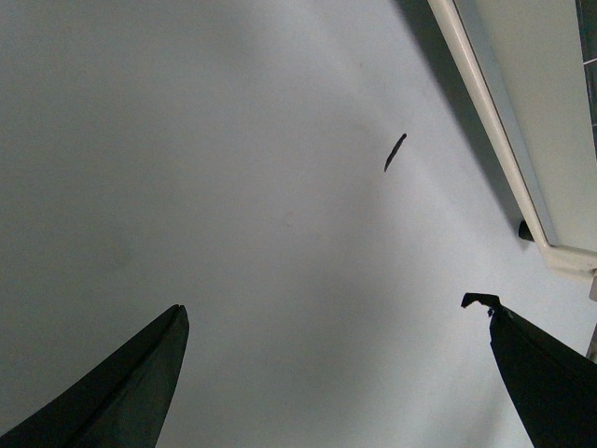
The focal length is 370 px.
The z-distance from the camera to point (268, 251) is 14.1cm.
Point (337, 109) is at a depth of 15.3cm.
By my estimate, point (242, 75) is 12.2cm from the camera.
In this image, the depth of point (136, 237) is roughly 10.9cm.
